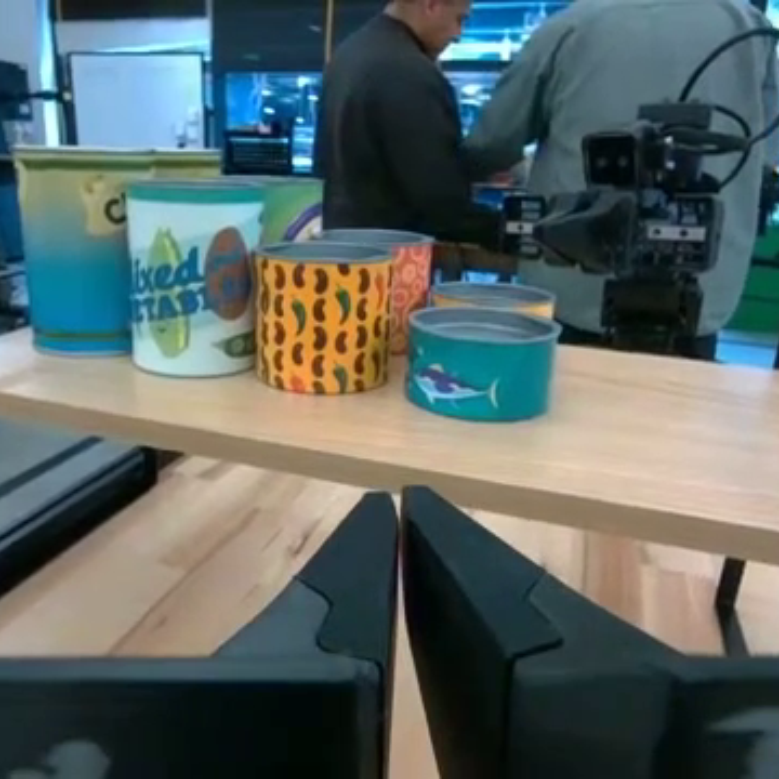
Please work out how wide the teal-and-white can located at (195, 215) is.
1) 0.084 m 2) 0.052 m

2

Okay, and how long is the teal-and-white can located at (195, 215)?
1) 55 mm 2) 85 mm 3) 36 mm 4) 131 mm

2

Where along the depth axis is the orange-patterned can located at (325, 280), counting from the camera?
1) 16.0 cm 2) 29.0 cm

2

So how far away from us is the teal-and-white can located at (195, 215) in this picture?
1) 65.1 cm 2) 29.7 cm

2

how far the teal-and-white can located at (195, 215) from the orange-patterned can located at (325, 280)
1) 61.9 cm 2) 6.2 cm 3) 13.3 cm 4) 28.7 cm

2

